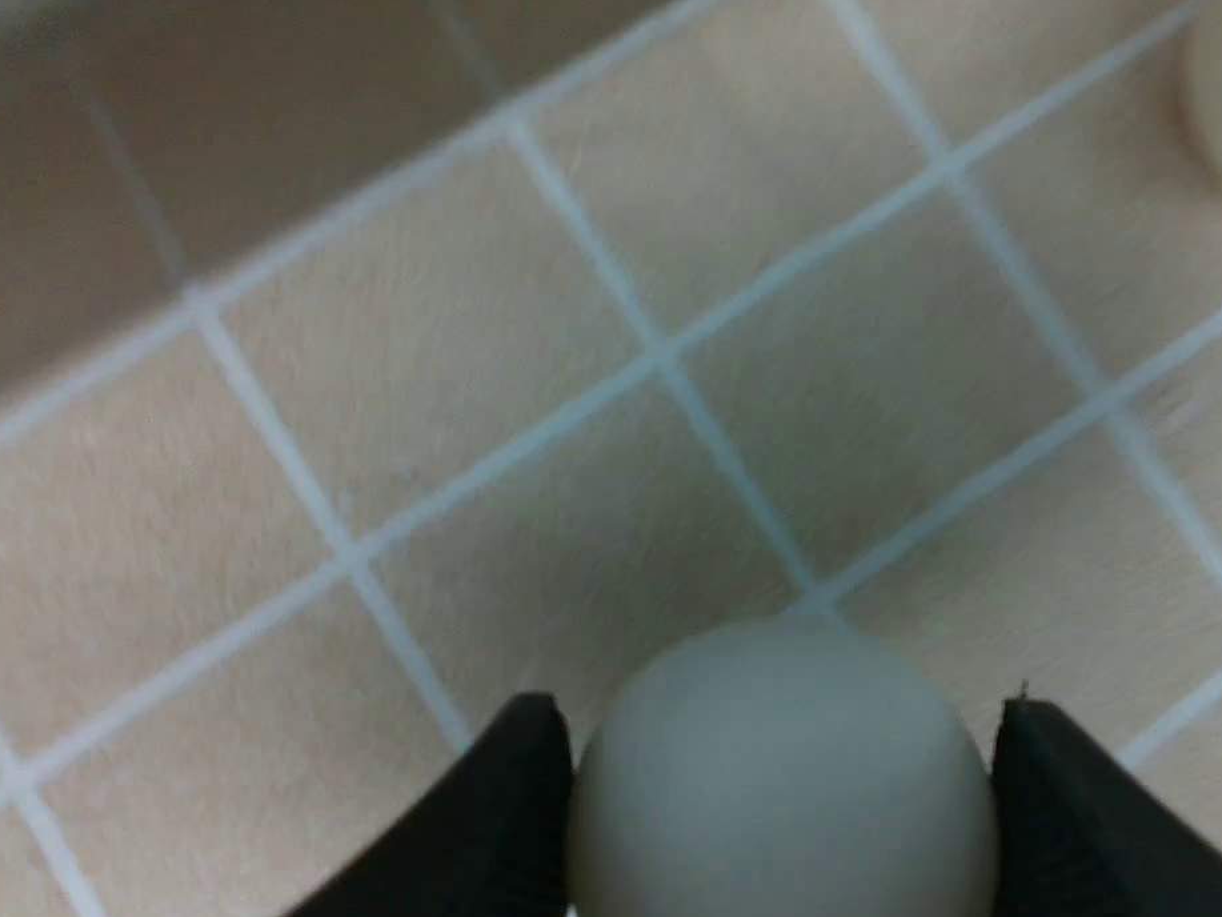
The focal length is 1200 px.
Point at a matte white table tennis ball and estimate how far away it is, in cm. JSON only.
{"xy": [784, 820], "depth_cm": 9.8}
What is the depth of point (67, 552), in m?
0.153
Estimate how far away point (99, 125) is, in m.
0.163
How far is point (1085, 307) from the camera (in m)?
0.169
